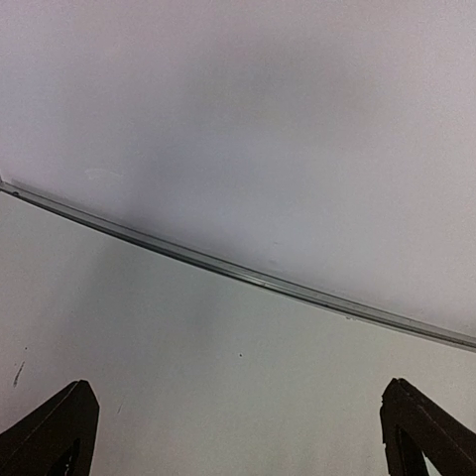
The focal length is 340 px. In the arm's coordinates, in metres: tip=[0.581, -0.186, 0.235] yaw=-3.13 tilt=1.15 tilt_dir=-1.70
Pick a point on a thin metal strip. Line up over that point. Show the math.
Thin metal strip: pixel (278, 288)
Going straight down, the gripper lands at: (162, 442)
Gap right in the image ≈ 0.119 m
Gap up in the image ≈ 0.186 m
Image right, in the arm's axes = (cos(yaw), sin(yaw)) = (cos(-3.13), sin(-3.13)) = (-1.000, -0.012)
Image up, in the arm's axes = (-sin(yaw), cos(yaw)) = (0.012, -1.000)
Move = gap right × image right + gap up × image up = 0.119 × (-1.000, -0.012) + 0.186 × (0.012, -1.000) = (-0.117, -0.187) m
New position = tip + move = (0.581, -0.186) + (-0.117, -0.187) = (0.464, -0.373) m
Distance to move = √((-0.117)² + (-0.187)²) = 0.221 m
Lined up before the move (within 0.02 m)? 0.221 ≥ 0.02, so no
